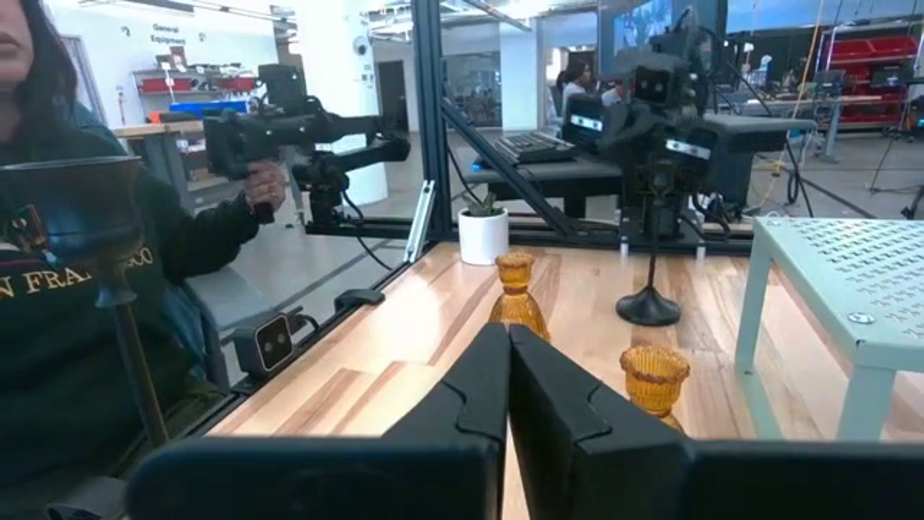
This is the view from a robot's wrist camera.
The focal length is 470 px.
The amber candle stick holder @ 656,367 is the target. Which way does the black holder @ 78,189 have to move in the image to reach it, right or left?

right

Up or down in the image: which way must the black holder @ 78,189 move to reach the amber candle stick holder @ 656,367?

down

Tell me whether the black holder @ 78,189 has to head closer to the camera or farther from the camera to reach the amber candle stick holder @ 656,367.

farther

